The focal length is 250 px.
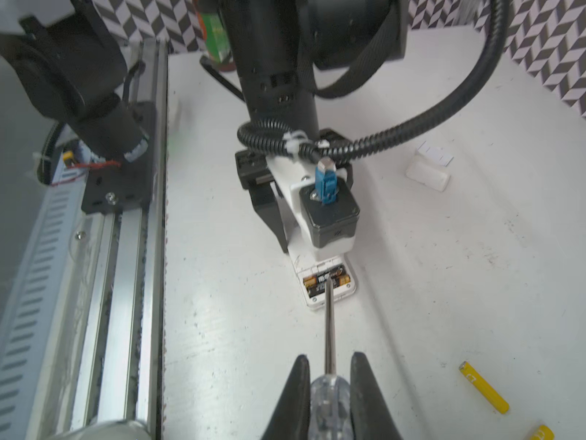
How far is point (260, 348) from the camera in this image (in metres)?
0.229

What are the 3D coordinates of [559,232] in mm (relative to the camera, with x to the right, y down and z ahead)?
(338, 14, 275)

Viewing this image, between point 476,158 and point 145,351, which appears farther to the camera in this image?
point 476,158

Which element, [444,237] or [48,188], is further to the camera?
[48,188]

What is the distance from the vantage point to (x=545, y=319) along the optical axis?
0.222 metres

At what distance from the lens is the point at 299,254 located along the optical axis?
0.274 m

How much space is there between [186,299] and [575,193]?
52.3 cm

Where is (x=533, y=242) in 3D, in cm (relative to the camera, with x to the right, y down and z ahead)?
(29.5, 2.6, 27.0)

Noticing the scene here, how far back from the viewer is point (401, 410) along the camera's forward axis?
0.636ft

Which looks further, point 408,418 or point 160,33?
point 160,33

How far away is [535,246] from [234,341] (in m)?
0.358

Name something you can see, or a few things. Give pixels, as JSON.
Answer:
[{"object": "shaft", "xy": [328, 331]}, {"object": "clear-handled screwdriver", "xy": [328, 403]}]

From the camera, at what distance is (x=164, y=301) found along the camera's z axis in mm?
262

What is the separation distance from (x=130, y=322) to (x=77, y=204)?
0.569 feet

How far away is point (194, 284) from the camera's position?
0.883ft

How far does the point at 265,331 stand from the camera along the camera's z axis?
237 millimetres

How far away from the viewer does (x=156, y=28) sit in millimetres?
545

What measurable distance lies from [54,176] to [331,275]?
382 millimetres
